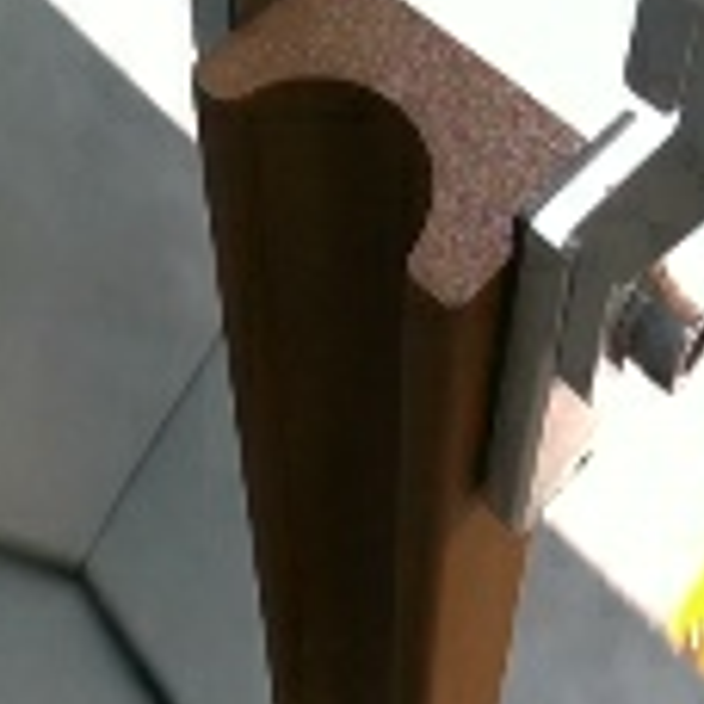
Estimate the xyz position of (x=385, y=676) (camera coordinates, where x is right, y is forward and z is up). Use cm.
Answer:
(0.8, 22.8, -5.9)

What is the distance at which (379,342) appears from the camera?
0.536 feet

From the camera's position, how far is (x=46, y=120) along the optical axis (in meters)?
0.469

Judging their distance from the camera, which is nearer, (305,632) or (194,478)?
(305,632)

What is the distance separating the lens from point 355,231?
0.490 ft

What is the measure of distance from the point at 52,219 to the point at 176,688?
0.581ft

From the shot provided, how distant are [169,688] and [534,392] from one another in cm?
31.6

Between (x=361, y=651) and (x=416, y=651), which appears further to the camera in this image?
(x=361, y=651)

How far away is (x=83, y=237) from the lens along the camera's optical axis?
47.8 centimetres

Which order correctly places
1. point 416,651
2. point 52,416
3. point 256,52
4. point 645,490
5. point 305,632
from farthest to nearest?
point 645,490
point 52,416
point 305,632
point 416,651
point 256,52

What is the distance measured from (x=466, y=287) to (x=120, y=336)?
0.395 meters

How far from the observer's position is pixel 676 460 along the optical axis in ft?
1.791

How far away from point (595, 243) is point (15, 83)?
1.307ft

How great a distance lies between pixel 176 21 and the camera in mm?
877

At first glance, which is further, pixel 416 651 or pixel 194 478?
pixel 194 478

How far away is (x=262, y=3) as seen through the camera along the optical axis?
14.1 cm

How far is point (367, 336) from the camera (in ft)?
0.537

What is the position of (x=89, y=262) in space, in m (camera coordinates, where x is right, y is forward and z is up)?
(-0.128, 0.479, 0.032)

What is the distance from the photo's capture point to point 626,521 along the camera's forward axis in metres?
0.549

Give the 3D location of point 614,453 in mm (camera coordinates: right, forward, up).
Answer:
(151, 558, -45)

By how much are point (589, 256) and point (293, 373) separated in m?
0.070

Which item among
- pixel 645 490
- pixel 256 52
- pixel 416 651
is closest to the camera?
pixel 256 52
